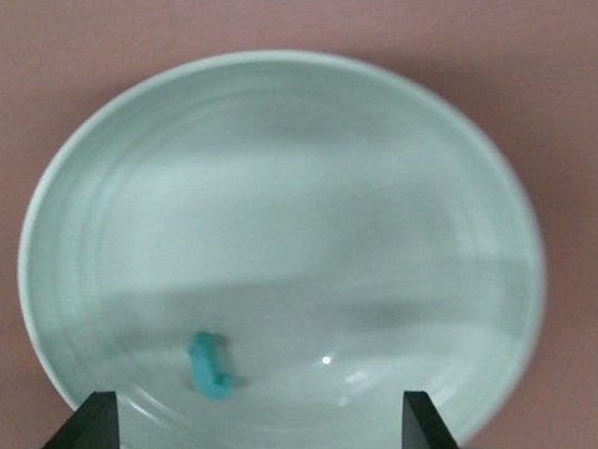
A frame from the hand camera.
How far are the fingers' ends from the green plate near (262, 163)? (in centimetres)
=> The gap is 8.6 centimeters.
